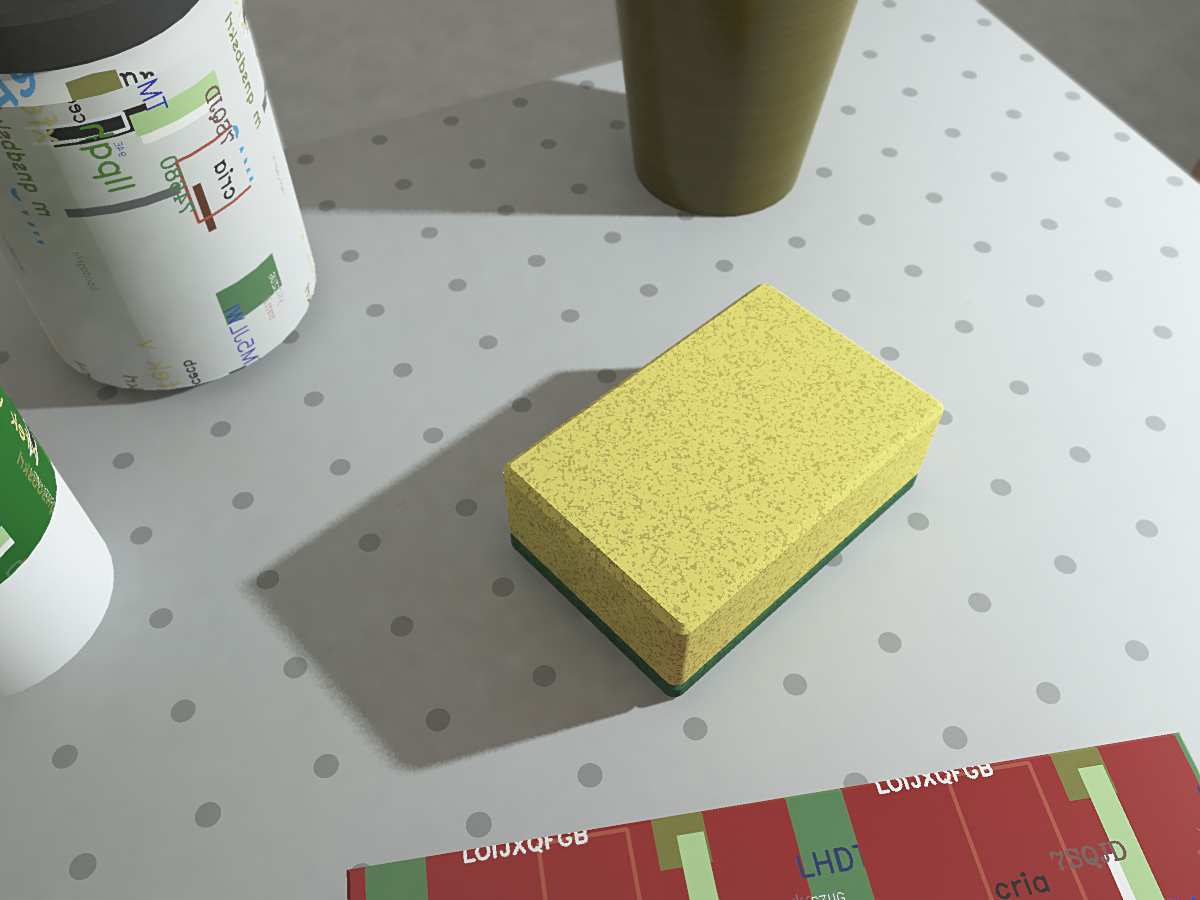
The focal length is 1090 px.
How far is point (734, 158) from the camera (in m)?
0.366
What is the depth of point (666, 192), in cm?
38.9
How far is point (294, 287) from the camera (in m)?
0.341
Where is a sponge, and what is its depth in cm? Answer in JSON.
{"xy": [717, 482], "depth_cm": 27.4}
